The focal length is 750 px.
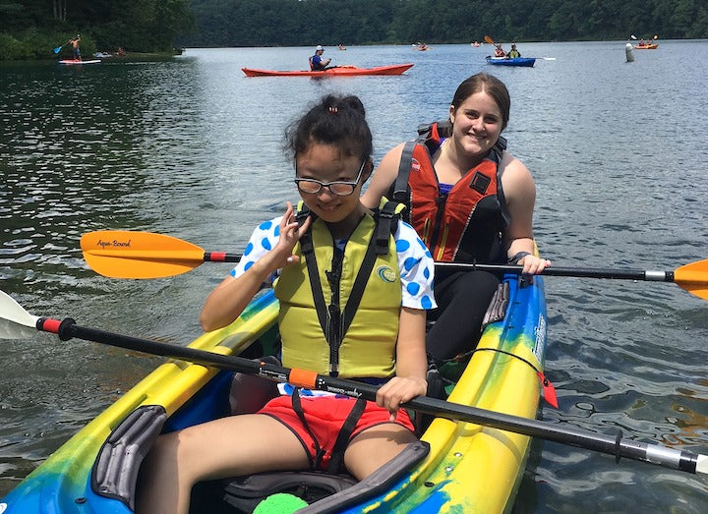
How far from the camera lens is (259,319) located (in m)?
3.26

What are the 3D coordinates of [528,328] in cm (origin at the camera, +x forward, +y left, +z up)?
(333, -78, -32)

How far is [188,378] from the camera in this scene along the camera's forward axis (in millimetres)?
2664

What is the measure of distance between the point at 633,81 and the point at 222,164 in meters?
18.2

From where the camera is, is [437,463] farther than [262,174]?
No

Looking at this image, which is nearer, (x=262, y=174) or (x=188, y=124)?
(x=262, y=174)

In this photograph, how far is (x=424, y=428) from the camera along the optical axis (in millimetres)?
2779

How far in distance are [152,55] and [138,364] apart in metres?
47.8

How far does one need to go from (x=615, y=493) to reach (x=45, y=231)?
18.2ft

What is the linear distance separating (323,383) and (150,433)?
0.53 meters

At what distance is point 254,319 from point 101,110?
14946 mm

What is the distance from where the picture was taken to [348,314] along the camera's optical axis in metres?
2.42

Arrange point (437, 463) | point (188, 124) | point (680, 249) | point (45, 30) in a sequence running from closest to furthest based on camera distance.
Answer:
point (437, 463) → point (680, 249) → point (188, 124) → point (45, 30)

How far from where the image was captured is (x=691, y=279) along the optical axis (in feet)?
12.3

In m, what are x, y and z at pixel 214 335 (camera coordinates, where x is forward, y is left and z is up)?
(3.14, 0.58, -0.33)

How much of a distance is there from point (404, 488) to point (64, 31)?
45310mm

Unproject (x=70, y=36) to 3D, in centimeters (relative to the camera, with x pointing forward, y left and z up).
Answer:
(3944, 1498, 1163)

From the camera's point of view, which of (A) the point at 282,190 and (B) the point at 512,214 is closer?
(B) the point at 512,214

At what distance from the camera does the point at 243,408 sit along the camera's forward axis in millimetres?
2738

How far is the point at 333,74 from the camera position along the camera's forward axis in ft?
93.3

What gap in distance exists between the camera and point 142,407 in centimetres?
236

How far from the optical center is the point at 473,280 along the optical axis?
341cm

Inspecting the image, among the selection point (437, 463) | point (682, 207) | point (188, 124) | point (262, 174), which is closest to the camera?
point (437, 463)
